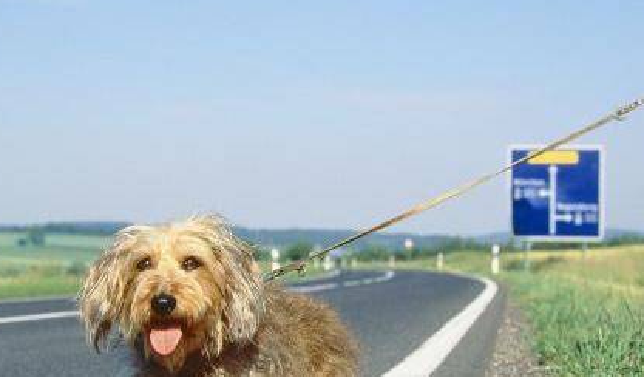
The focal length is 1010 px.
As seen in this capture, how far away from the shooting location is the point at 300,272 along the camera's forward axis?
481 centimetres

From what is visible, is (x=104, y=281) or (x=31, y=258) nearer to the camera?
(x=104, y=281)

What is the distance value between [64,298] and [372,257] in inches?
2128

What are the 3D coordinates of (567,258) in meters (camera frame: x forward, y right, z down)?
(37.20, 9.04, 2.59)

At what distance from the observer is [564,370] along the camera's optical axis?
221 inches

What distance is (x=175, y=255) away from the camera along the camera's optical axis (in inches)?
149

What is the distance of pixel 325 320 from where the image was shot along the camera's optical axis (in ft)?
15.4

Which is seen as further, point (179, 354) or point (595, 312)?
point (595, 312)

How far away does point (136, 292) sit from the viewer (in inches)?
145

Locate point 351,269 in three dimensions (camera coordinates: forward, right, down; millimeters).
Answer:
(49131, 1427, 3952)

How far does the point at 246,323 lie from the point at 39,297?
55.1 ft

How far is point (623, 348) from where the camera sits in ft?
16.5

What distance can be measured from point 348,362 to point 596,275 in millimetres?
17236

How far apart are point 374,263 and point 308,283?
4130cm

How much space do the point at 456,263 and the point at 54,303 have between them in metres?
41.3

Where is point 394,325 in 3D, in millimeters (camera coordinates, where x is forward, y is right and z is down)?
(11610, 835, 1575)

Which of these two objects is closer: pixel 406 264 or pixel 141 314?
pixel 141 314

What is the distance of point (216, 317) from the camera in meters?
3.76

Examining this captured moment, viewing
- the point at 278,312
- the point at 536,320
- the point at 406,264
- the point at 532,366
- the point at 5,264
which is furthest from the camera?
the point at 406,264

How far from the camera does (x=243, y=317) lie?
150 inches

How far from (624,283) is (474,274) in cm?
2137

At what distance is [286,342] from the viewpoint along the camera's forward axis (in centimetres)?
423

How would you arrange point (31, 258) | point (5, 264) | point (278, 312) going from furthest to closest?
1. point (31, 258)
2. point (5, 264)
3. point (278, 312)
